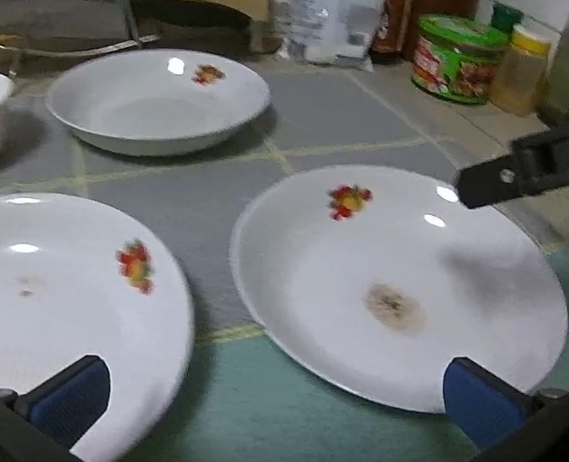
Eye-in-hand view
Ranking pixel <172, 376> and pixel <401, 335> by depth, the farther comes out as pixel <401, 335>.
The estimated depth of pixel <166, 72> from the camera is 45.4 centimeters.
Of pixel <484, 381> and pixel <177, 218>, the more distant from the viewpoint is pixel <177, 218>.
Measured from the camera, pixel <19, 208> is 25.6 centimeters away.
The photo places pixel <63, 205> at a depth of 26.0 centimeters.
